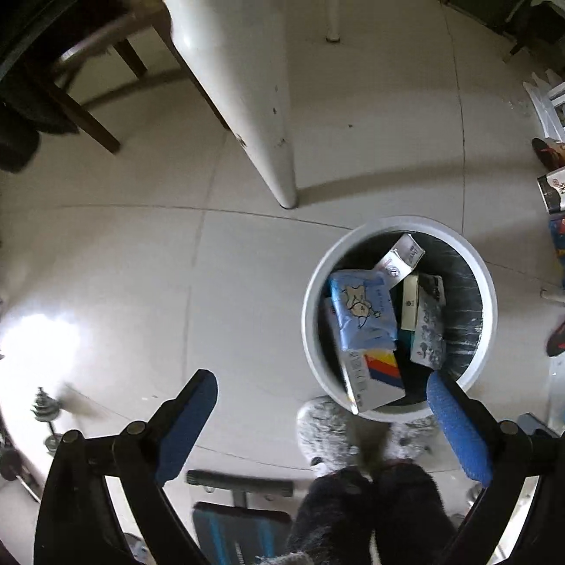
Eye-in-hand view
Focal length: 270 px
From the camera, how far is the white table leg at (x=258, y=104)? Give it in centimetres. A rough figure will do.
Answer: 17
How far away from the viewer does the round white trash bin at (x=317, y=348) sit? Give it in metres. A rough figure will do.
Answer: 0.29
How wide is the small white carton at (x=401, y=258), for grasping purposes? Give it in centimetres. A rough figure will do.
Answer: 4
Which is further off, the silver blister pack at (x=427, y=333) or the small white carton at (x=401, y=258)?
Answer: silver blister pack
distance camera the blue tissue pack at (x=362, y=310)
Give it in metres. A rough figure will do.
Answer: 0.29
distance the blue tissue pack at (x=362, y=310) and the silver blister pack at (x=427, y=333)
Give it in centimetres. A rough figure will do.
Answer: 11
